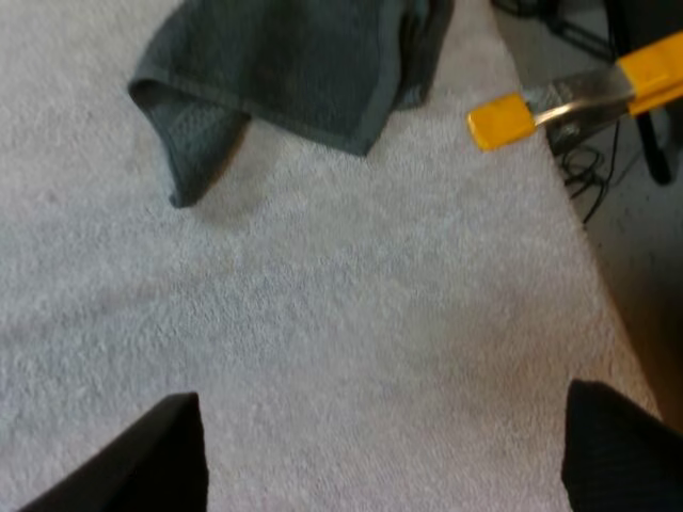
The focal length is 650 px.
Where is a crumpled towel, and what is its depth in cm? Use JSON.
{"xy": [289, 64], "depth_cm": 39.6}
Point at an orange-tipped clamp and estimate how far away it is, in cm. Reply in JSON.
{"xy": [565, 98], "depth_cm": 37.8}
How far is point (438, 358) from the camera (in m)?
0.351
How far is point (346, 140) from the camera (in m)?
0.390
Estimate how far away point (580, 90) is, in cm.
38.1
